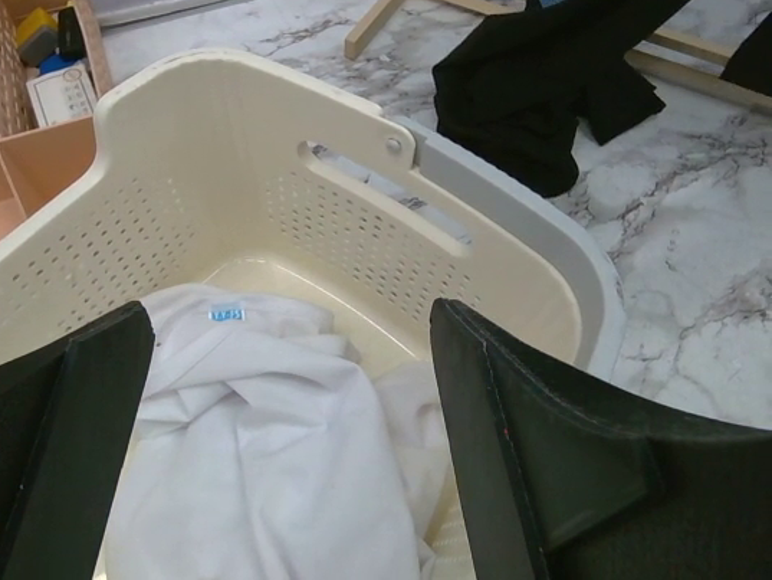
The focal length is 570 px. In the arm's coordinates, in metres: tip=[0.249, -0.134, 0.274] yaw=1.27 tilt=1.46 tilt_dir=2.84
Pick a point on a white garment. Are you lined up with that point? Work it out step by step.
White garment: pixel (262, 472)
Where the gripper would land if lowered vertically: (309, 473)
Error right in the picture ≈ -0.027 m
Error up in the picture ≈ 0.002 m
Picture right, in the arm's axes = (cos(yaw), sin(yaw)) = (cos(1.27), sin(1.27)) = (0.296, 0.955)
Picture up, in the arm's axes = (-sin(yaw), cos(yaw)) = (-0.955, 0.296)
Move = error right · picture right + error up · picture up = -0.027 · (0.296, 0.955) + 0.002 · (-0.955, 0.296) = (-0.010, -0.025) m
Goal = tip + move = (0.249, -0.134) + (-0.010, -0.025) = (0.239, -0.159) m
Length of the move = √((-0.010)² + (-0.025)²) = 0.027 m
Lined up (within 0.02 m)? 0.027 ≥ 0.02, so no
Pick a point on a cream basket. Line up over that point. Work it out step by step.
Cream basket: pixel (204, 187)
Where the gripper would land if lowered vertically: (309, 473)
Error right in the picture ≈ -0.068 m
Error up in the picture ≈ 0.171 m
Picture right, in the arm's axes = (cos(yaw), sin(yaw)) = (cos(1.27), sin(1.27)) = (0.296, 0.955)
Picture up, in the arm's axes = (-sin(yaw), cos(yaw)) = (-0.955, 0.296)
Move = error right · picture right + error up · picture up = -0.068 · (0.296, 0.955) + 0.171 · (-0.955, 0.296) = (-0.183, -0.014) m
Goal = tip + move = (0.249, -0.134) + (-0.183, -0.014) = (0.066, -0.148) m
Length of the move = √((-0.183)² + (-0.014)²) = 0.184 m
Lined up before moving (within 0.02 m)? 0.184 ≥ 0.02, so no
